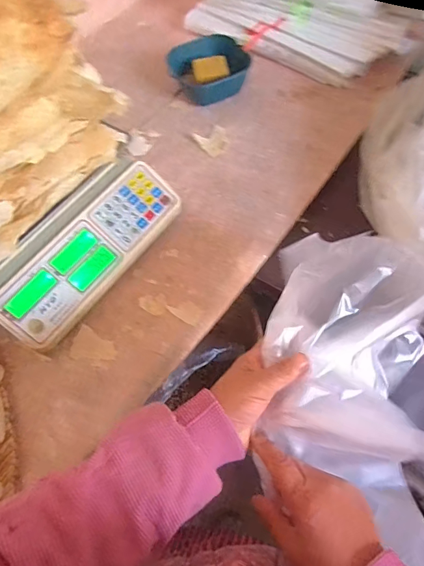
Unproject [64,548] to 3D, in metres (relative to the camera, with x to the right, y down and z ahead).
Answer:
(-0.099, 0.177, 0.269)

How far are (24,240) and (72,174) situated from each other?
0.109 metres

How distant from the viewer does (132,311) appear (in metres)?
0.592

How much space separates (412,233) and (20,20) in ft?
1.639

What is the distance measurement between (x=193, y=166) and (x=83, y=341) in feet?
1.209

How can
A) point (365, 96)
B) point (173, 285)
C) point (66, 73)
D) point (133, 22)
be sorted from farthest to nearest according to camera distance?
point (133, 22)
point (365, 96)
point (173, 285)
point (66, 73)

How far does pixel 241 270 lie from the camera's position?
0.614 meters

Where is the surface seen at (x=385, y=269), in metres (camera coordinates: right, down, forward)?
(0.175, -0.013, 0.405)

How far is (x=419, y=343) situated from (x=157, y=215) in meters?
0.403

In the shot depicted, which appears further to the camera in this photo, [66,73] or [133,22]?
[133,22]

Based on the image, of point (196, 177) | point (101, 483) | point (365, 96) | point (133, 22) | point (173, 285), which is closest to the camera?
point (101, 483)

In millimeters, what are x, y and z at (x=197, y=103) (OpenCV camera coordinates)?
(-29, -361, 808)

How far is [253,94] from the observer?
2.688ft

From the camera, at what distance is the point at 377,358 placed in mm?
453

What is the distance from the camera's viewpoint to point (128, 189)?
61.8cm

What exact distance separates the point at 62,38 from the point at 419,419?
1.939 feet

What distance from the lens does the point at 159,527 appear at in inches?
11.81

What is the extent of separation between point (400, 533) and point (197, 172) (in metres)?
0.592

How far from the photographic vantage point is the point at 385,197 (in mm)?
580

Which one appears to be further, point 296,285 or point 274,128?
point 274,128

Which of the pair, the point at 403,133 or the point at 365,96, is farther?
the point at 365,96

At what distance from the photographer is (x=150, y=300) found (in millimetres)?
598

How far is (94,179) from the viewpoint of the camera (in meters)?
0.605
